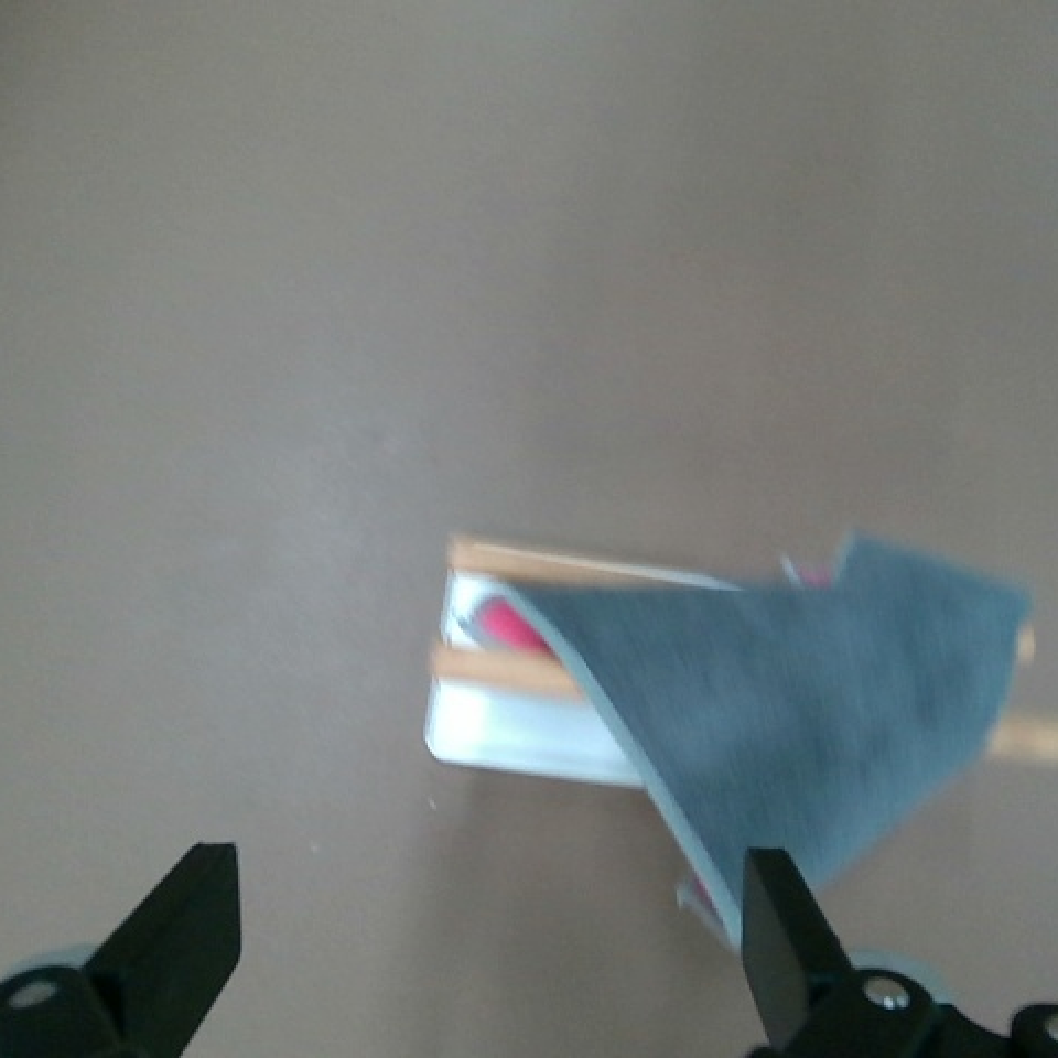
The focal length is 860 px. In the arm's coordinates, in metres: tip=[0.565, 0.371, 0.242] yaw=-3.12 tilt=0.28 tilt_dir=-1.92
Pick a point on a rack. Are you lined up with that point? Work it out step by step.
Rack: pixel (501, 732)
Spot straight below the gripper: (476, 761)
Error right in the picture ~ 0.012 m
Error up in the picture ~ 0.013 m
Picture right, in the arm's axes = (cos(yaw), sin(yaw)) = (cos(-3.12), sin(-3.12)) = (-1.000, -0.022)
Picture up, in the arm's axes = (-sin(yaw), cos(yaw)) = (0.022, -1.000)
Move = error right * picture right + error up * picture up = 0.012 * (-1.000, -0.022) + 0.013 * (0.022, -1.000) = (-0.012, -0.013) m
Target = tip + move = (0.565, 0.371) + (-0.012, -0.013) = (0.553, 0.358) m
Length of the move = sqrt((-0.012)**2 + (-0.013)**2) = 0.018 m
Lined up (within 0.02 m)? 0.018 < 0.02, so yes
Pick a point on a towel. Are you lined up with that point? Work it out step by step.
Towel: pixel (805, 706)
Spot straight below the gripper: (476, 761)
Error right in the picture ~ 0.093 m
Error up in the picture ~ 0.026 m
Picture right, in the arm's axes = (cos(yaw), sin(yaw)) = (cos(-3.12), sin(-3.12)) = (-1.000, -0.022)
Picture up, in the arm's axes = (-sin(yaw), cos(yaw)) = (0.022, -1.000)
Move = error right * picture right + error up * picture up = 0.093 * (-1.000, -0.022) + 0.026 * (0.022, -1.000) = (-0.092, -0.028) m
Target = tip + move = (0.565, 0.371) + (-0.092, -0.028) = (0.473, 0.343) m
Length of the move = sqrt((-0.092)**2 + (-0.028)**2) = 0.096 m
Lined up (within 0.02 m)? 0.096 >= 0.02, so no
